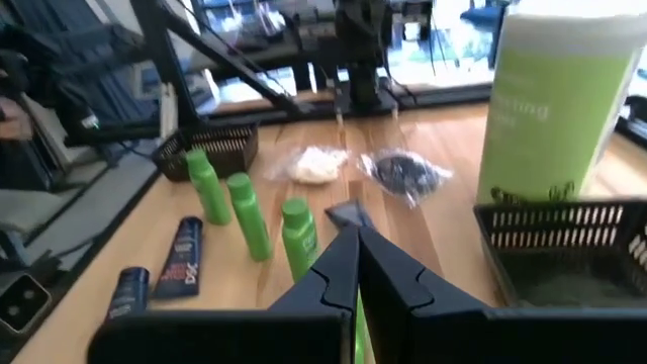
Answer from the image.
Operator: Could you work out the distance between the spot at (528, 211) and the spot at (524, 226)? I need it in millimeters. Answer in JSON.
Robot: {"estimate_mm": 17}
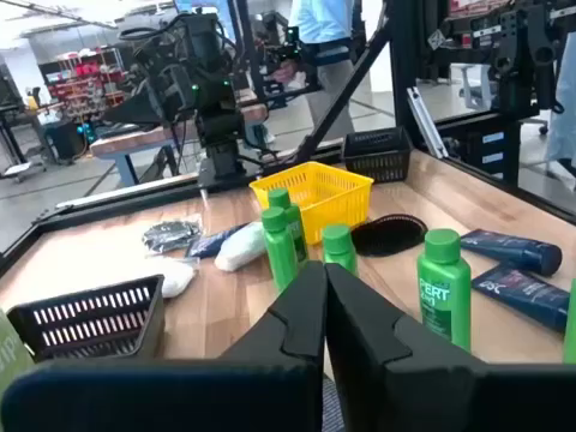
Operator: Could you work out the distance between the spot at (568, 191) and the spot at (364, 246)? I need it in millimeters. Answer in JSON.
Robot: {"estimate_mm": 2838}
